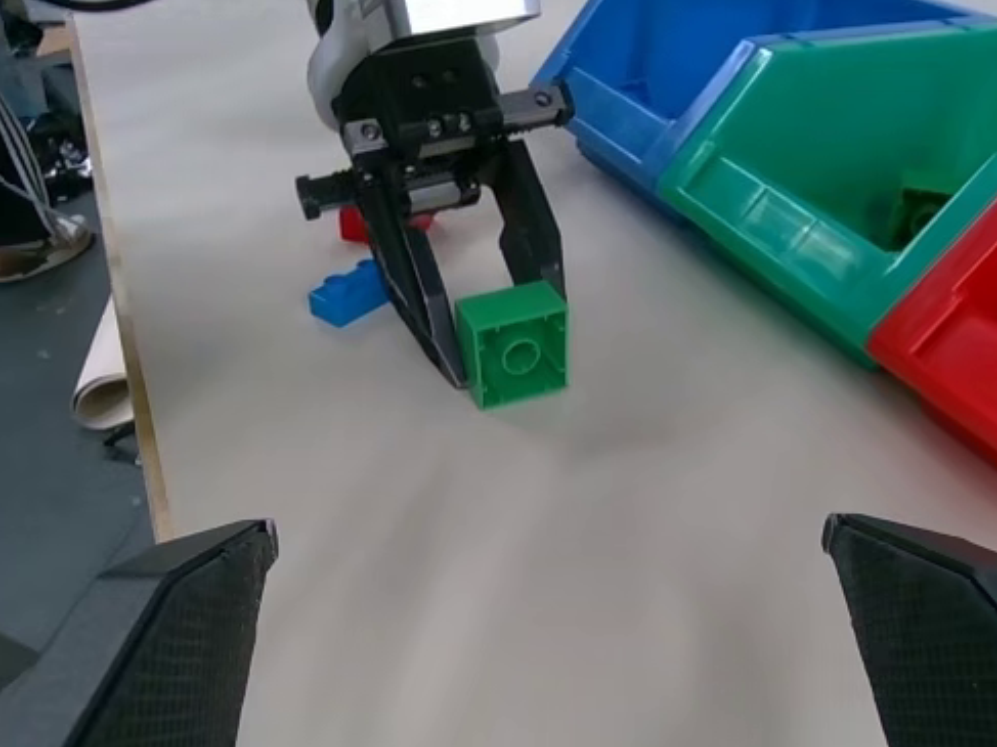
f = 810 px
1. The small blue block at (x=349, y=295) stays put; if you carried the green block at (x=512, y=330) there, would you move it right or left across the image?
left
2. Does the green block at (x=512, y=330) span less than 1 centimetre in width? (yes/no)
no
